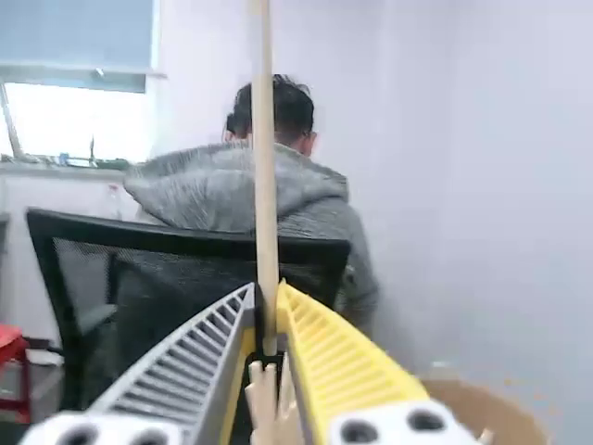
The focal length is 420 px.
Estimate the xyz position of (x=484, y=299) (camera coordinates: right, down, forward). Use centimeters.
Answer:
(55.5, 23.2, 118.3)

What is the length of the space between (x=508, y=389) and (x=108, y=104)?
2044mm

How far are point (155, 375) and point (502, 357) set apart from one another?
1.208m

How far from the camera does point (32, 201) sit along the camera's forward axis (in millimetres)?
2139

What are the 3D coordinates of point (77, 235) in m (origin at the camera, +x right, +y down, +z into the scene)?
(-0.287, 0.026, 0.581)

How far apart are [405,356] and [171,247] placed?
49.46 inches

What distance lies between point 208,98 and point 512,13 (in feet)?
4.305

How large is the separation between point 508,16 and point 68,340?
1348 mm

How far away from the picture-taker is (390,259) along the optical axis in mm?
1677

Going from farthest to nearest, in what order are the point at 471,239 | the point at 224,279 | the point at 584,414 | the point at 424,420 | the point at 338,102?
the point at 338,102, the point at 471,239, the point at 584,414, the point at 224,279, the point at 424,420

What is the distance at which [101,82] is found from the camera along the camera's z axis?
6.821 feet

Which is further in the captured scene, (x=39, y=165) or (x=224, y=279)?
(x=39, y=165)

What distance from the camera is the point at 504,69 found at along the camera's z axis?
119.3cm

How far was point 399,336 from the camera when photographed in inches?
63.13

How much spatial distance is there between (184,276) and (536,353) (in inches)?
33.39

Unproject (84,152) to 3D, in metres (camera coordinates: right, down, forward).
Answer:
(-1.016, -0.326, 2.132)

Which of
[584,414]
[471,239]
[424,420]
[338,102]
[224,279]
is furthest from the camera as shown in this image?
[338,102]

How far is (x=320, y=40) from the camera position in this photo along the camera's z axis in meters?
1.849

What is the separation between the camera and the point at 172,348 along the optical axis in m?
0.095

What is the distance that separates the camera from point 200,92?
6.619 feet

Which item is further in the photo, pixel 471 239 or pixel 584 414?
pixel 471 239

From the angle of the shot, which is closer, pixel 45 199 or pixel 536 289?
pixel 536 289

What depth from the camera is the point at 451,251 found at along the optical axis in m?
1.364
